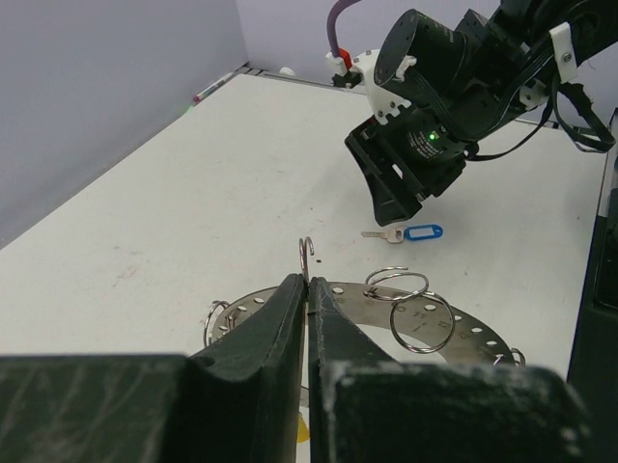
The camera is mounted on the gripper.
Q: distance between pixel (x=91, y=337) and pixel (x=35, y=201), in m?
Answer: 0.316 m
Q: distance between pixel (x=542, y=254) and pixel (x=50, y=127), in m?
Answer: 0.716 m
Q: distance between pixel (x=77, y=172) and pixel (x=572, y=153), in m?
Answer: 0.784 m
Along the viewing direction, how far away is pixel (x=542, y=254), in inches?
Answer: 18.8 in
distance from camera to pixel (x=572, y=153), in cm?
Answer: 59.9 cm
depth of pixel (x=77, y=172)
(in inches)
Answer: 28.0 in
